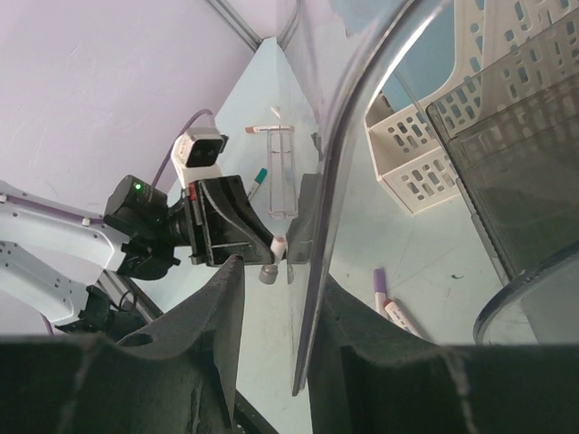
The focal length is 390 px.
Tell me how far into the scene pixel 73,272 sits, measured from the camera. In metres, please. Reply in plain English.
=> From the lens, pixel 73,272 is about 0.944 m away.
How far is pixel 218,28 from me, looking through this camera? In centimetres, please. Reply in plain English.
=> Pixel 218,28 sits 103.7 cm from the camera.
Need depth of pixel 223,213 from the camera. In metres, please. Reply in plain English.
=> In this image, the depth of pixel 223,213 is roughly 0.425 m.
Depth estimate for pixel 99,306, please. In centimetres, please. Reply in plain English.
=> Looking through the camera, pixel 99,306 is about 67.9 cm away.
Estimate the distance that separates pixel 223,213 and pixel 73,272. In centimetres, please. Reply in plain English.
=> The 3D distance between pixel 223,213 and pixel 73,272 comes to 71.0 cm.
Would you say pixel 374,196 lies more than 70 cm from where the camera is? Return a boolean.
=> false
